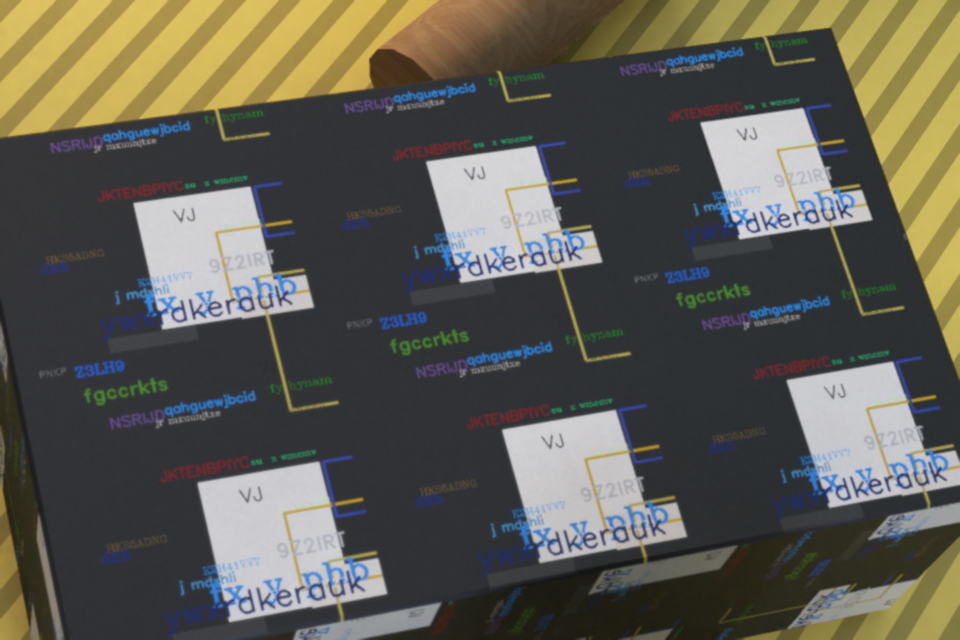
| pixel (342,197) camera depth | 0.436 m |
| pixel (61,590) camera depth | 0.395 m |
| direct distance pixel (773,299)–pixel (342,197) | 0.079 m |
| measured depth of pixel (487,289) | 0.433 m |
